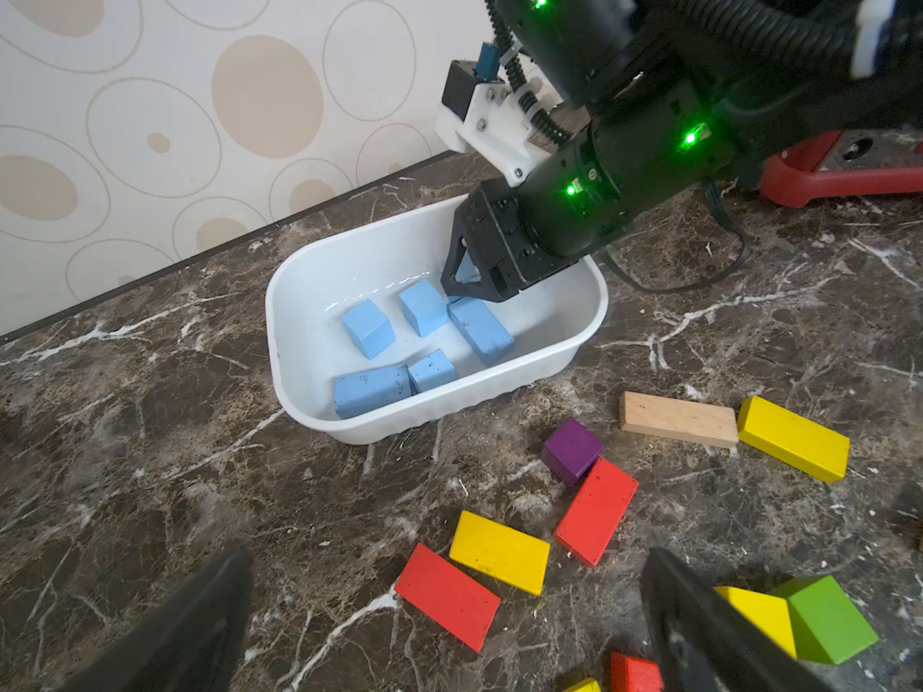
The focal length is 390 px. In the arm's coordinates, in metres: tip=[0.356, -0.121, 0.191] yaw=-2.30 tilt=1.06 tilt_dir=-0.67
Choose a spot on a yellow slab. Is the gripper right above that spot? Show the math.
Yellow slab: at (782, 433)
Spot straight below the gripper: (474, 599)
Offset right in the picture ≈ 0.216 m
Offset up in the picture ≈ 0.091 m
Picture right, in the arm's axes = (cos(yaw), sin(yaw)) = (cos(-2.30), sin(-2.30)) = (-0.666, -0.746)
Picture up, in the arm's axes = (-sin(yaw), cos(yaw)) = (0.746, -0.666)
Move = offset right × picture right + offset up × picture up = 0.216 × (-0.666, -0.746) + 0.091 × (0.746, -0.666) = (-0.076, -0.222) m
Target = tip + move = (0.356, -0.121) + (-0.076, -0.222) = (0.280, -0.343) m
Length of the move = √((-0.076)² + (-0.222)²) = 0.235 m
Lined up (within 0.02 m)? 0.235 ≥ 0.02, so no
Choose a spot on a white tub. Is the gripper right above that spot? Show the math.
White tub: at (368, 262)
Spot straight below the gripper: (474, 599)
Offset right in the picture ≈ -0.084 m
Offset up in the picture ≈ 0.238 m
Picture right, in the arm's axes = (cos(yaw), sin(yaw)) = (cos(-2.30), sin(-2.30)) = (-0.666, -0.746)
Picture up, in the arm's axes = (-sin(yaw), cos(yaw)) = (0.746, -0.666)
Move = offset right × picture right + offset up × picture up = -0.084 × (-0.666, -0.746) + 0.238 × (0.746, -0.666) = (0.233, -0.096) m
Target = tip + move = (0.356, -0.121) + (0.233, -0.096) = (0.589, -0.217) m
Length of the move = √(0.233² + (-0.096)²) = 0.252 m
Lined up (within 0.02 m)? 0.252 ≥ 0.02, so no
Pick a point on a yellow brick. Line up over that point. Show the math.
Yellow brick: at (767, 610)
Spot straight below the gripper: (474, 599)
Offset right in the picture ≈ 0.158 m
Offset up in the picture ≈ -0.006 m
Picture right, in the arm's axes = (cos(yaw), sin(yaw)) = (cos(-2.30), sin(-2.30)) = (-0.666, -0.746)
Picture up, in the arm's axes = (-sin(yaw), cos(yaw)) = (0.746, -0.666)
Move = offset right × picture right + offset up × picture up = 0.158 × (-0.666, -0.746) + (-0.006) × (0.746, -0.666) = (-0.110, -0.114) m
Target = tip + move = (0.356, -0.121) + (-0.110, -0.114) = (0.246, -0.235) m
Length of the move = √((-0.110)² + (-0.114)²) = 0.158 m
Lined up already (within 0.02 m)? 0.158 ≥ 0.02, so no
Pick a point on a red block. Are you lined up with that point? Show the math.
Red block: at (434, 586)
Spot straight below the gripper: (474, 599)
Offset right in the picture ≈ -0.024 m
Offset up in the picture ≈ 0.006 m
Picture right, in the arm's axes = (cos(yaw), sin(yaw)) = (cos(-2.30), sin(-2.30)) = (-0.666, -0.746)
Picture up, in the arm's axes = (-sin(yaw), cos(yaw)) = (0.746, -0.666)
Move = offset right × picture right + offset up × picture up = -0.024 × (-0.666, -0.746) + 0.006 × (0.746, -0.666) = (0.020, 0.014) m
Target = tip + move = (0.356, -0.121) + (0.020, 0.014) = (0.376, -0.107) m
Length of the move = √(0.020² + 0.014²) = 0.024 m
Lined up (within 0.02 m)? 0.024 ≥ 0.02, so no
